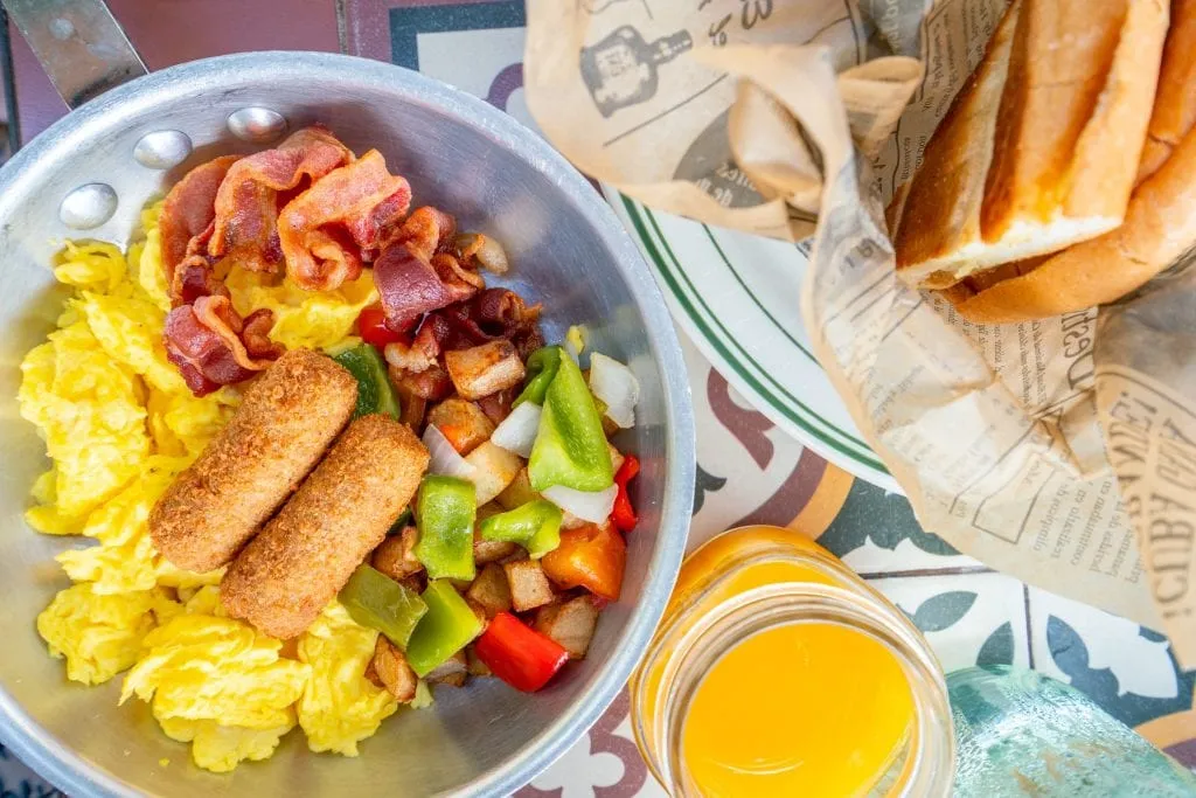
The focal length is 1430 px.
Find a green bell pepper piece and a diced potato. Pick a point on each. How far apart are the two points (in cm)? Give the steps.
Green bell pepper piece: at (569, 436), depth ≈ 42.5 cm
Diced potato: at (485, 368), depth ≈ 43.7 cm
Gap across the image ≈ 3.3 cm
Depth gap = 43.7 - 42.5 = 1.2 cm
Total distance = sqrt(gap across the image^2 + depth gap^2) = sqrt(3.3^2 + 1.2^2) = 3.5 cm
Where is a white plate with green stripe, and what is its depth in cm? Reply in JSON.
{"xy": [751, 326], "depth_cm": 43.2}
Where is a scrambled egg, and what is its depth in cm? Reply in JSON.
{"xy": [118, 488], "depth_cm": 44.3}
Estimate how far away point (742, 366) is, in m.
0.43
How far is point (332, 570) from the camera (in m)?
0.43
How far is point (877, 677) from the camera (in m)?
0.45
